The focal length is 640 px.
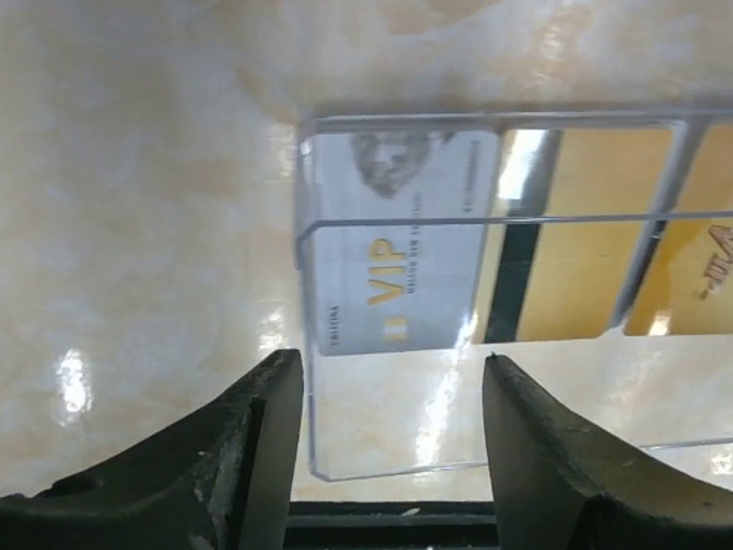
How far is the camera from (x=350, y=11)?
0.573 feet

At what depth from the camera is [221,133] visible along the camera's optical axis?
0.631ft

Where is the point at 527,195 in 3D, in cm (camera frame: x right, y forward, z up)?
(5.2, 20.5, 2.6)

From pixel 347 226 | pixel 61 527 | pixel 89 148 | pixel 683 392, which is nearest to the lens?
pixel 61 527

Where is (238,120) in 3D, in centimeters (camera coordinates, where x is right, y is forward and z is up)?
(-3.8, 19.0, 4.6)

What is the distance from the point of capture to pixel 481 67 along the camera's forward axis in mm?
187

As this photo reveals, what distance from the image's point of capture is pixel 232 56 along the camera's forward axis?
0.587ft

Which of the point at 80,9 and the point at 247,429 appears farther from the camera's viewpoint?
the point at 80,9

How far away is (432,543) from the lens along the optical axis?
34.1cm

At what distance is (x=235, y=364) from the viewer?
0.817 ft

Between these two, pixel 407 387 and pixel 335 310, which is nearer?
pixel 335 310

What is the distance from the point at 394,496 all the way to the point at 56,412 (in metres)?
0.16

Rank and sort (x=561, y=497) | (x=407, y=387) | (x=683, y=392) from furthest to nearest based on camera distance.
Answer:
1. (x=683, y=392)
2. (x=407, y=387)
3. (x=561, y=497)

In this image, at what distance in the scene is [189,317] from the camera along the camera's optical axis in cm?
23.3

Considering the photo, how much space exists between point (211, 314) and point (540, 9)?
148 mm

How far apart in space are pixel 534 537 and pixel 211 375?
0.18m

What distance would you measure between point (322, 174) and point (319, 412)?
0.369ft

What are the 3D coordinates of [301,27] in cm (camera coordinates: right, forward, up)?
(-1.8, 17.6, 6.8)

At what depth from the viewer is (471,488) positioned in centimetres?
31.5

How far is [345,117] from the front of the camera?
0.19 m

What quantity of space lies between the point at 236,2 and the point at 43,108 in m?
0.06

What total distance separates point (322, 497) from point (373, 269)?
0.14 metres

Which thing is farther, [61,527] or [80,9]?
[80,9]
